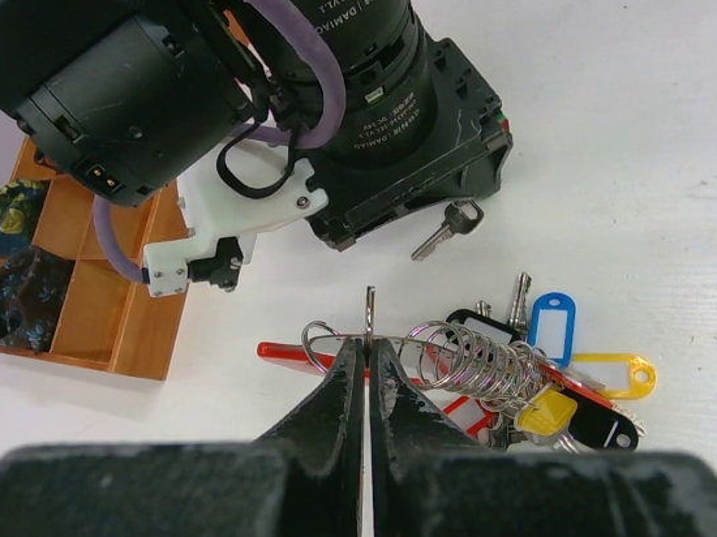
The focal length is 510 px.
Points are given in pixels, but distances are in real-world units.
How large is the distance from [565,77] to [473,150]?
138 mm

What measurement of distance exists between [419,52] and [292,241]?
0.715ft

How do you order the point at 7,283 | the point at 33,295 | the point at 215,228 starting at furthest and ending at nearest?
the point at 7,283 → the point at 33,295 → the point at 215,228

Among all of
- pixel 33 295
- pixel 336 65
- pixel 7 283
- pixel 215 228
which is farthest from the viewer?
pixel 7 283

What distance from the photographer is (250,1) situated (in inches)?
5.51

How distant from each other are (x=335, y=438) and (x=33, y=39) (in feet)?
0.40

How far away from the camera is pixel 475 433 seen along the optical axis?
26.8 cm

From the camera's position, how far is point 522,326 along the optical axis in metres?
0.27

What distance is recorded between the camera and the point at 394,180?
22.1 cm

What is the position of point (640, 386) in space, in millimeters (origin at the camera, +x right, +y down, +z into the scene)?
(136, 57, 238)

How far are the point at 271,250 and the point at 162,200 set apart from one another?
0.315 ft

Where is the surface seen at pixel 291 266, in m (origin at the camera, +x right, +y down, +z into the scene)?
(-0.049, -0.001, 0.376)

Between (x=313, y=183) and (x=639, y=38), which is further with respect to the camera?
(x=639, y=38)

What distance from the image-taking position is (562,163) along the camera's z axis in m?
0.29

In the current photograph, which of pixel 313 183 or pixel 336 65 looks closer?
pixel 336 65

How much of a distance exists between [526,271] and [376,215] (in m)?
0.11

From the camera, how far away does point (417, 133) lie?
0.684 ft

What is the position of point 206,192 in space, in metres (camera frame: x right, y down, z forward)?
(-0.063, -0.031, 0.213)

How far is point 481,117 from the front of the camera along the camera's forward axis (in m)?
0.22

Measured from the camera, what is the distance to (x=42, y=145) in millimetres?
138

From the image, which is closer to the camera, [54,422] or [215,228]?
[215,228]

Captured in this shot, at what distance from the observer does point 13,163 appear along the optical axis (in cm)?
56.8

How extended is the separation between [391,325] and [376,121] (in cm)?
15.7
